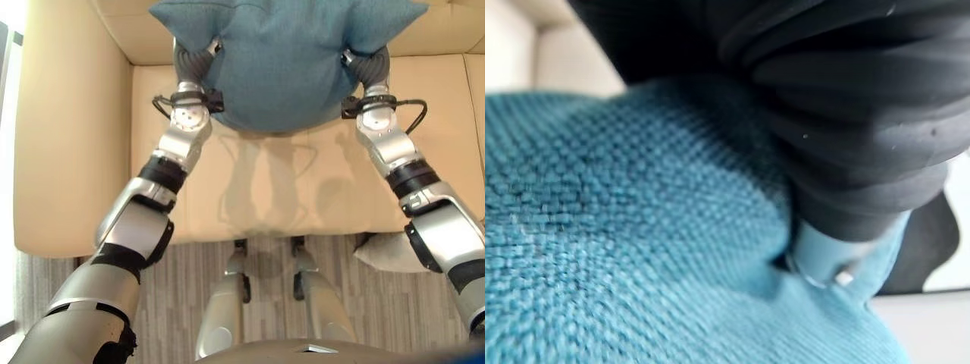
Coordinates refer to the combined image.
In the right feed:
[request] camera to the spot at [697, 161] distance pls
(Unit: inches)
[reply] 2.9
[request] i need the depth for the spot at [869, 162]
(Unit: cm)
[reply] 6.5
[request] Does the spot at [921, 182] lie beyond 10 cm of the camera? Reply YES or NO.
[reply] NO
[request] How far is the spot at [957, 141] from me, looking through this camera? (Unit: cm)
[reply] 6.4
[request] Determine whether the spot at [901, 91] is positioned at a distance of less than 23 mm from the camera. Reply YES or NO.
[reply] NO
